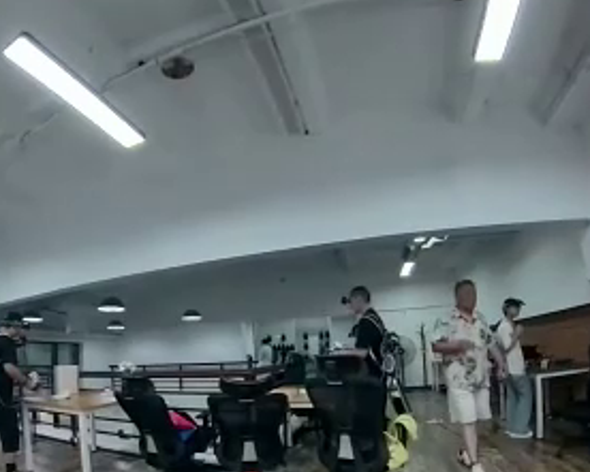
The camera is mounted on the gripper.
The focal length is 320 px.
- What's the camera's distance to the point at x=242, y=137? (Unit: metres) Reply in plain English.
- Maybe 3.75 m.
- Need depth of the point at x=509, y=312 from the camera. (Unit: metres) Reply in plain English.
- Roughly 3.36 m from the viewpoint.
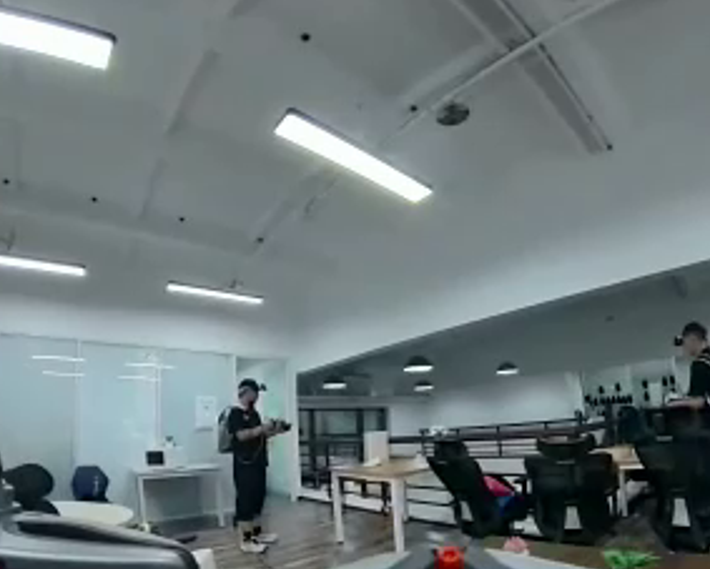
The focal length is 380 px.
- What's the camera's distance to the point at x=252, y=71? (Unit: metres) Reply in plain English.
- Maybe 2.94 m.
- Need depth of the point at x=332, y=547 from the camera. (Unit: metres) Reply in plain English.
- Roughly 3.07 m from the viewpoint.
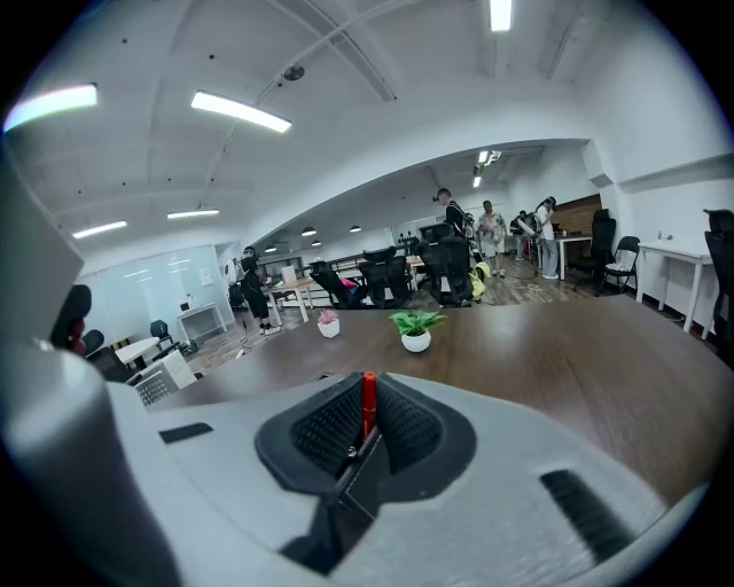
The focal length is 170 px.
- What's the camera's distance to the point at x=328, y=134? (Unit: metres) Reply in plain English.
- Maybe 2.61 m.
- Need depth of the point at x=377, y=290 from the camera. (Unit: metres) Reply in plain English.
- Roughly 2.04 m from the viewpoint.
